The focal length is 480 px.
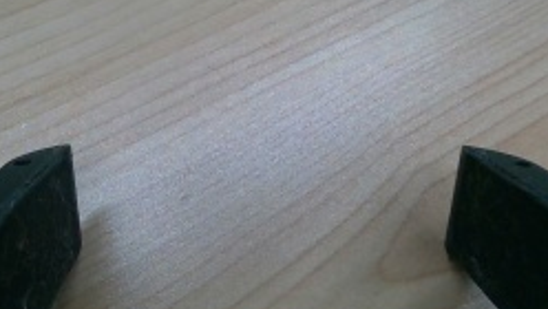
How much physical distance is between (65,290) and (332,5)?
0.103 metres

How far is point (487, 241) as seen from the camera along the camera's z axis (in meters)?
0.085

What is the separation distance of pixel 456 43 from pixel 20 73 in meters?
0.117

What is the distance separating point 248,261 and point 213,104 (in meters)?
0.040

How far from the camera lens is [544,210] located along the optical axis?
0.072 m

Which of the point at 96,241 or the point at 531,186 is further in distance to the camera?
the point at 96,241

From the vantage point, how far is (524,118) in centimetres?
12.8

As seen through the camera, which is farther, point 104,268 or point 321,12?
point 321,12

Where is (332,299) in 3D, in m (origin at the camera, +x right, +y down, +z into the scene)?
(0.012, 0.030, 0.101)

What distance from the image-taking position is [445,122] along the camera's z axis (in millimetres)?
125

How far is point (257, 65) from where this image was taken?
0.417ft

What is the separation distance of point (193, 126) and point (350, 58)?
0.153 feet

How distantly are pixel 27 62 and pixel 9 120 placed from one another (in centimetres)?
1.8

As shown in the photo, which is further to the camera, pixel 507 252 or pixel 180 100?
pixel 180 100

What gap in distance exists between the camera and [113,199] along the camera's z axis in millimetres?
106

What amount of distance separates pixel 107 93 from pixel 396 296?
0.083m

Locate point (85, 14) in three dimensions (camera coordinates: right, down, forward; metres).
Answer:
(-0.053, -0.040, 0.129)

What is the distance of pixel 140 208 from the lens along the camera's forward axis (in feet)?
0.346

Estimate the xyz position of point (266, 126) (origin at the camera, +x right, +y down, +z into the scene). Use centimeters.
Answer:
(-0.2, -0.7, 11.9)

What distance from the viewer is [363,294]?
10.2 cm

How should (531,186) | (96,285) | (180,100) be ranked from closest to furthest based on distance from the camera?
(531,186) < (96,285) < (180,100)

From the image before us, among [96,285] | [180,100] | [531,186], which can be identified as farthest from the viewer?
[180,100]

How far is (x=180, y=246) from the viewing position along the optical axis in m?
0.103
